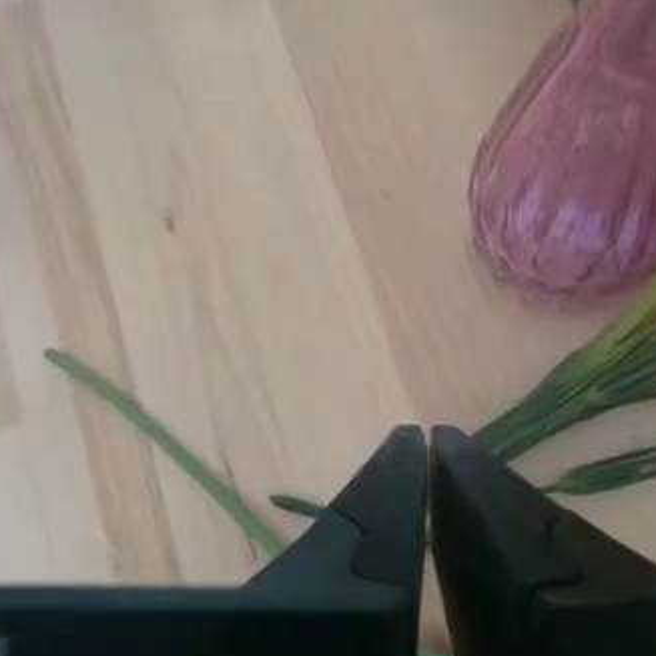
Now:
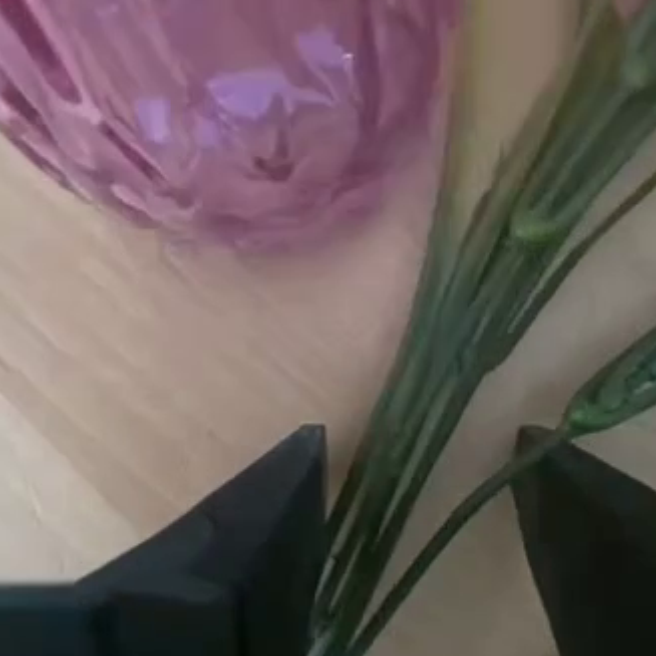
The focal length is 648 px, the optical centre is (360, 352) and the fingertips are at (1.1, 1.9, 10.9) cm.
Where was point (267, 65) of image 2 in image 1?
[600, 231]
